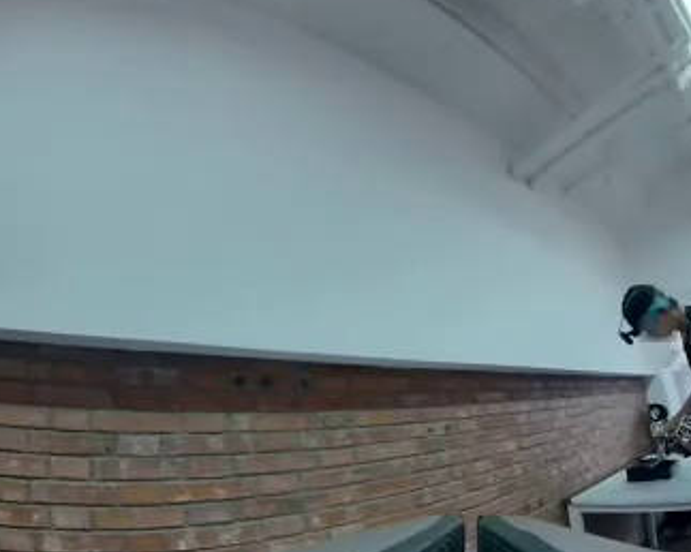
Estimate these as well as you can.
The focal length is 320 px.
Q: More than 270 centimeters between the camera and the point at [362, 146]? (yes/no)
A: No.
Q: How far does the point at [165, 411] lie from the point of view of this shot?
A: 80.7 centimeters.
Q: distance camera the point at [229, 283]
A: 90.3 centimeters.
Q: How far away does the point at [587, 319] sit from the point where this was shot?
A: 166.6 centimeters.
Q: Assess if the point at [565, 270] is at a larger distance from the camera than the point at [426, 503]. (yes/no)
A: Yes.
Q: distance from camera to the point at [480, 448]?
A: 107.6 centimeters.
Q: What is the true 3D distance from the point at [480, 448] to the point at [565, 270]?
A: 137.2 centimeters.
